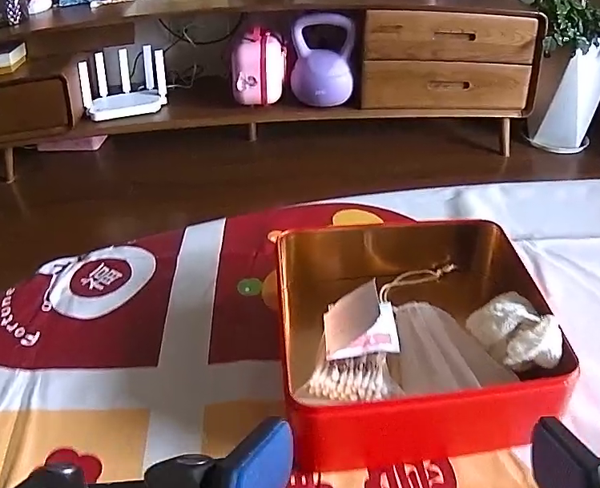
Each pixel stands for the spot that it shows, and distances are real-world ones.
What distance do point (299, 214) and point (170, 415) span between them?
0.856 feet

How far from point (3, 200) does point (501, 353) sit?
1630 millimetres

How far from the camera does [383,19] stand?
4.869 feet

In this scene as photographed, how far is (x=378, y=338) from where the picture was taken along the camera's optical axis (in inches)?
15.20

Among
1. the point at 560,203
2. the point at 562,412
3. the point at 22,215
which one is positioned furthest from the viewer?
the point at 22,215

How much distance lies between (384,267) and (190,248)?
7.10 inches

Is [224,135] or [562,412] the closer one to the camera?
[562,412]

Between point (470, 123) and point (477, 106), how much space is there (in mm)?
267

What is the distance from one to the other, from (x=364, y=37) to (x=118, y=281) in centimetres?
120.1

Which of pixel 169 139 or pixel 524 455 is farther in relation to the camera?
pixel 169 139

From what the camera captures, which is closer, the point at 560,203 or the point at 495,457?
the point at 495,457

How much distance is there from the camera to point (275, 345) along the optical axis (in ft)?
1.435

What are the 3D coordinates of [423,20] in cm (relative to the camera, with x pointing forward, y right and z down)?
(148.8, 30.6, -59.5)

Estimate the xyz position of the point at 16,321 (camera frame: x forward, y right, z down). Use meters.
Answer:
(0.468, -0.244, 0.061)

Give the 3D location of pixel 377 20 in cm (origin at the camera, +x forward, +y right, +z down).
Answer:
(148.8, 18.5, -58.6)

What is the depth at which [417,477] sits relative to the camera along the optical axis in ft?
1.108

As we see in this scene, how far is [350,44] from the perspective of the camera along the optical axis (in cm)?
156.2

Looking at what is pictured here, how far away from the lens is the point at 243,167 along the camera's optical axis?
5.555ft

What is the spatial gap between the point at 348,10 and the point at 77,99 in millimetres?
792

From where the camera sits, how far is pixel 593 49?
1530 millimetres

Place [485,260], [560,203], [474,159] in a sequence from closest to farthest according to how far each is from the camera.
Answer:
[485,260] → [560,203] → [474,159]

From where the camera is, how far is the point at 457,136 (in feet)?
6.003

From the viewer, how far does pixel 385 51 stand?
5.031ft
